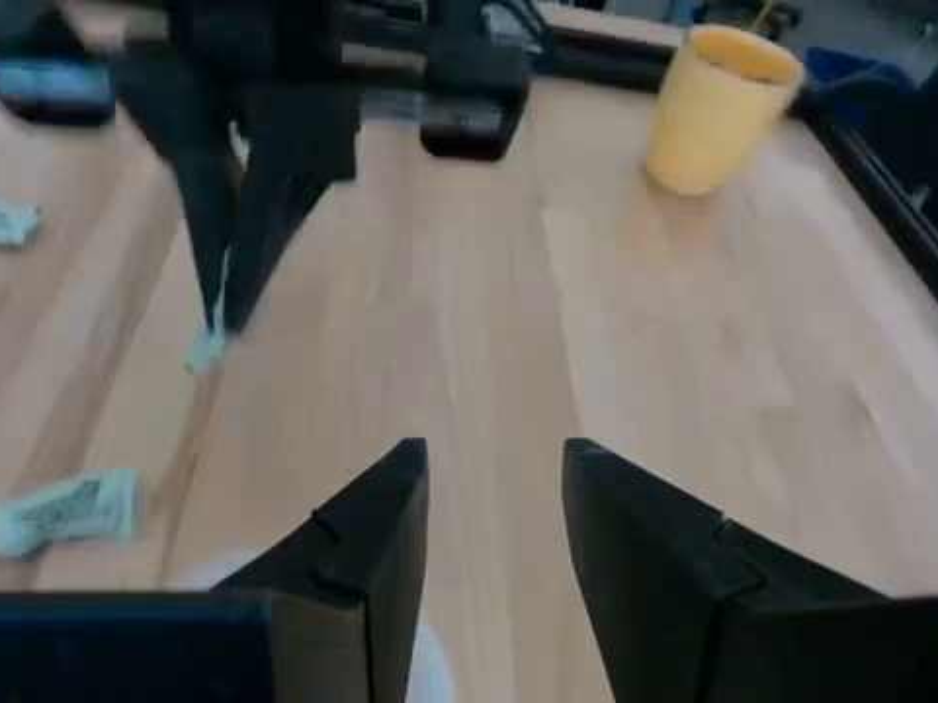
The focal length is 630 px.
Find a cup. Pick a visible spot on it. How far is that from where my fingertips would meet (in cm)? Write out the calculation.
Where the fingertips would meet: at (493, 464), depth ≈ 10.9 cm
Cup: at (733, 79), depth ≈ 42.2 cm
Ahead = object depth − fingertip depth = 42.2 − 10.9 = 31.3 cm
Right of the fingertips ≈ 19.2 cm
Down from the fingertips ≈ -20.5 cm
Straight-line distance = √(ahead² + right² + down²) = √(31.3² + 19.2² + (-20.5)²) = 42.1 cm
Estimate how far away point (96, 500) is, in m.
0.269
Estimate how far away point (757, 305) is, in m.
0.426
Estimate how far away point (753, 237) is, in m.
0.480
